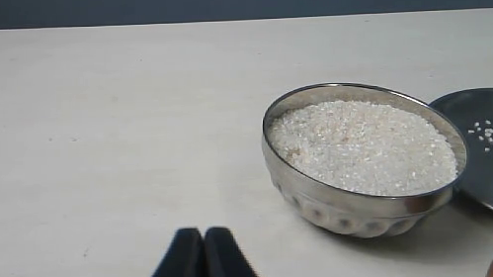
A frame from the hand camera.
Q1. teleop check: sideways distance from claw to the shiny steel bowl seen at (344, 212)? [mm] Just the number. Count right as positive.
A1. +86

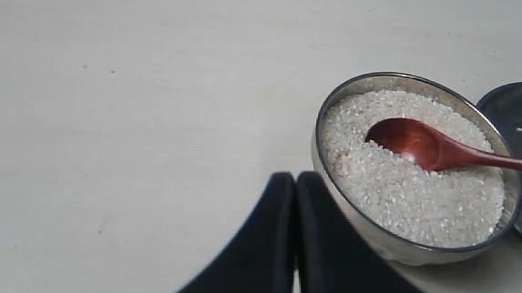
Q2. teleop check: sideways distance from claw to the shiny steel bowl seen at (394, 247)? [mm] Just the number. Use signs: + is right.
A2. +55

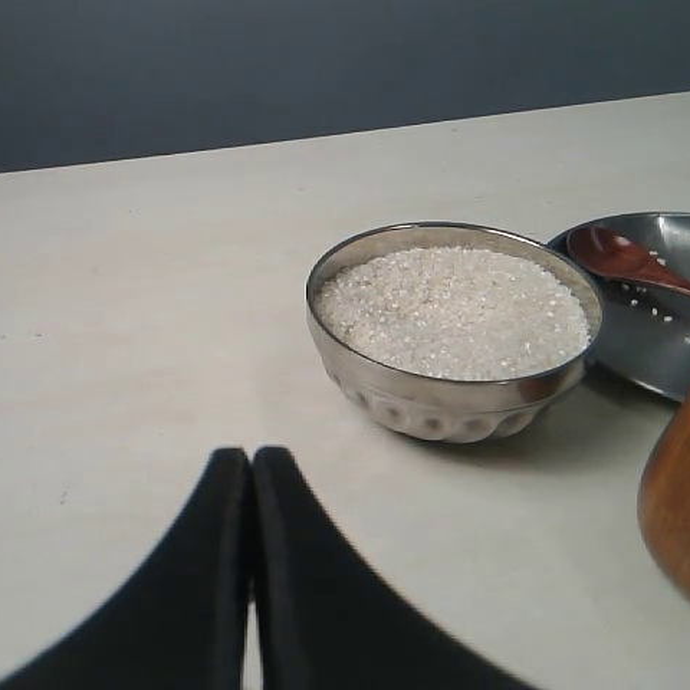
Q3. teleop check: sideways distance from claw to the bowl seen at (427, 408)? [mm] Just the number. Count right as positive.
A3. +75

